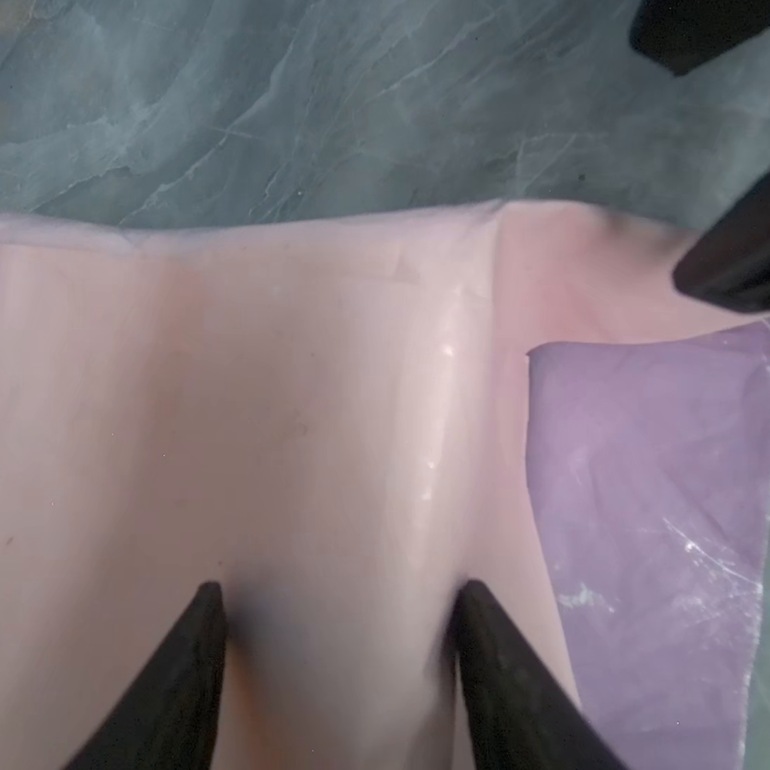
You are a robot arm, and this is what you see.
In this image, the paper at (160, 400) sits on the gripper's left.
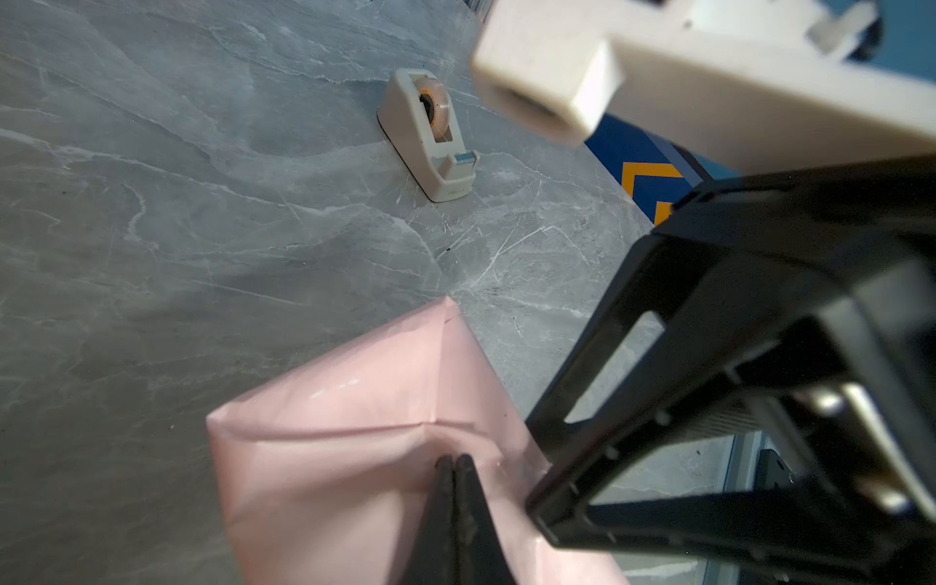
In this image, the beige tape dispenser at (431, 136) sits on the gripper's left.
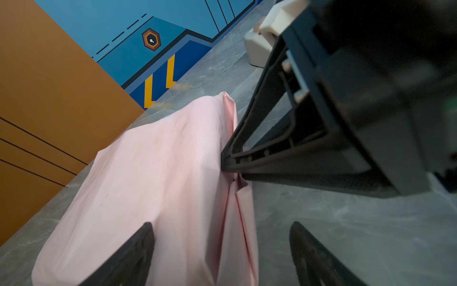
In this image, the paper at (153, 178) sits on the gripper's left.
